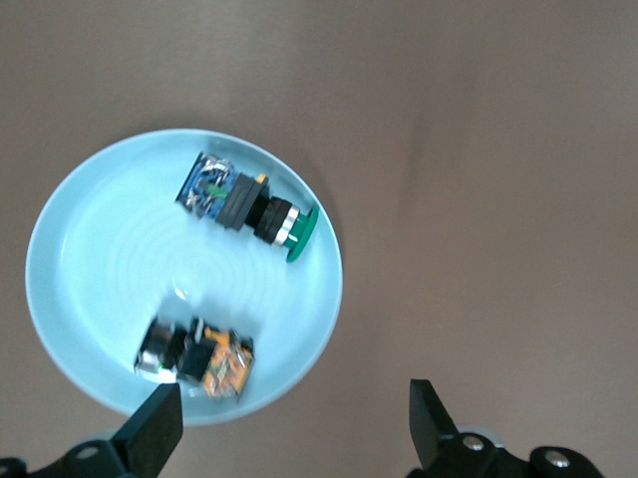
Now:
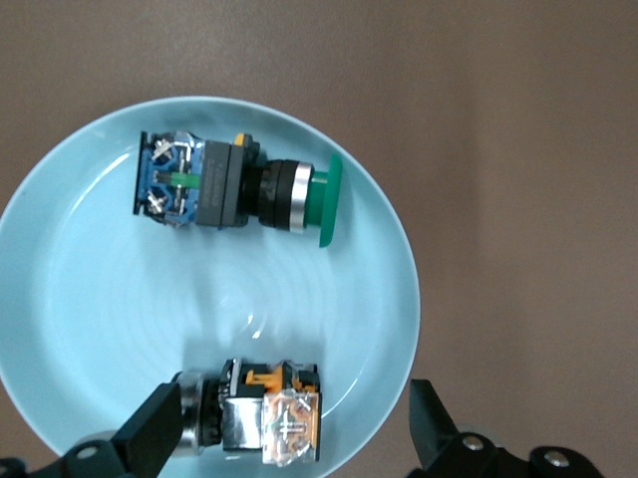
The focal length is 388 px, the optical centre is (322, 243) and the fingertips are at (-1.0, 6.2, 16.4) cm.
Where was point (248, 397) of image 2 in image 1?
[204, 346]
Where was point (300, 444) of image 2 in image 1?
[226, 385]
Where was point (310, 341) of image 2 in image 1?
[254, 320]
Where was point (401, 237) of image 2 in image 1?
[338, 273]
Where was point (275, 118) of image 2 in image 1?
[287, 171]
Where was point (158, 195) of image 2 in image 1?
[195, 194]
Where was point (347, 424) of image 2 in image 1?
[261, 384]
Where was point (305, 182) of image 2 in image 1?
[293, 219]
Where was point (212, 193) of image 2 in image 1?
[232, 206]
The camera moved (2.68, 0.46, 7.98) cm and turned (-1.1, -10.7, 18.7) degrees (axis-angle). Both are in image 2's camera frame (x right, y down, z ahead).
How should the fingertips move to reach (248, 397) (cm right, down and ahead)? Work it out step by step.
Same point in image 1: (204, 346)
Lens distortion: small
Without the rotation = (204, 346) rotated by (1.1, 10.7, -18.7) degrees = (315, 355)
Disparity in x = 315 - 248 = 67 px
Pixels from centre = 315 - 322 = -7 px
Depth = (focal length * move right - pixels from centre * move ahead) / disparity = (388 * 2.68 - (-7) * 7.98) / 67 = (1039.84 - (-55.86)) / 67 = 1095.7 / 67 = 16.4 cm
Right of the camera = (x - centre x) * depth / focal length = (248 - 322) * 16.4 / 388 = -3.1 cm
Down from the camera = (y - centre y) * depth / focal length = (397 - 243) * 16.4 / 388 = 6.5 cm
Offset = (right, down, depth) - fingertips = (-3.1, 6.5, 16.4) - (-1.0, 6.2, 16.4) = (-2.1, 0.3, 0.0) cm
Between the fingers? maybe
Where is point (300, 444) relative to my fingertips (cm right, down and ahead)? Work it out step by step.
Same point in image 1: (226, 385)
Lens distortion: small
Without the rotation = (226, 385) rotated by (1.1, 10.7, -18.7) degrees = (347, 386)
Disparity in y = 386 - 444 = -58 px
Pixels from centre = 386 - 243 = 143 px
Depth = (focal length * move down - pixels from centre * move ahead) / disparity = (388 * 0.46 - 143 * 7.98) / (-58) = (178.48 - 1141.14) / (-58) = -962.66 / (-58) = 16.6 cm
Right of the camera = (x - centre x) * depth / focal length = (300 - 322) * 16.6 / 388 = -0.9 cm
Down from the camera = (y - centre y) * depth / focal length = (444 - 243) * 16.6 / 388 = 8.6 cm
Offset = (right, down, depth) - fingertips = (-0.9, 8.6, 16.6) - (-1.0, 6.2, 16.4) = (0.1, 2.4, 0.2) cm
Between the fingers? no
